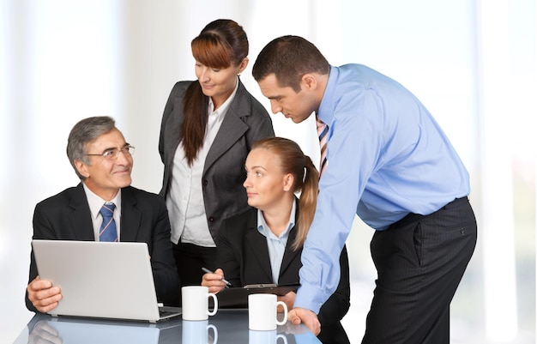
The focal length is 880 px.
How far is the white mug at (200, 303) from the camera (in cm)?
239.8
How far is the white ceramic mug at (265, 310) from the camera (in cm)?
224.0
